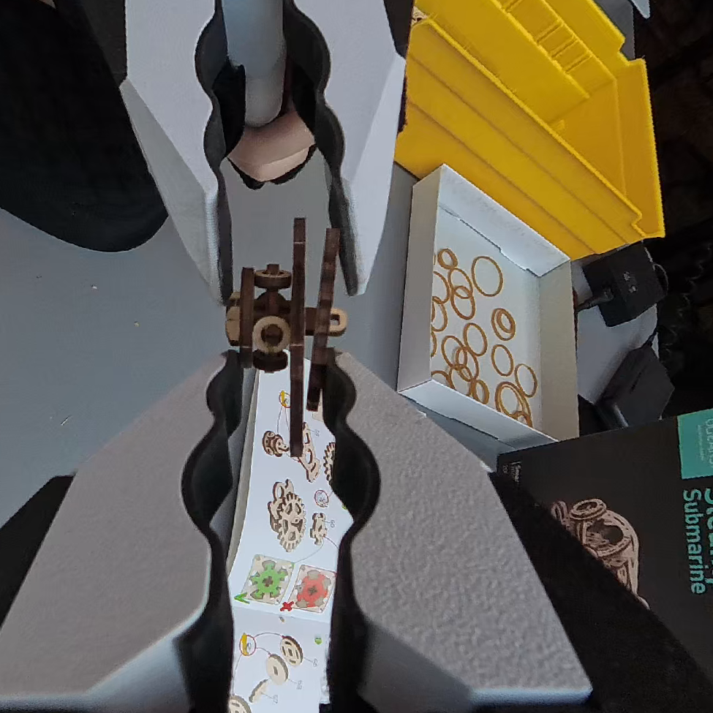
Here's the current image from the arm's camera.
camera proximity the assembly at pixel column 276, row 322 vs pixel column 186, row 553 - pixel column 186, row 553
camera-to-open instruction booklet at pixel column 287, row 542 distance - 30.4 cm
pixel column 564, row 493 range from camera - 41.0 cm
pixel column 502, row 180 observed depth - 49.5 cm
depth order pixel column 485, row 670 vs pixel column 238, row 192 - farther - pixel column 238, row 192
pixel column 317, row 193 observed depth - 42.5 cm
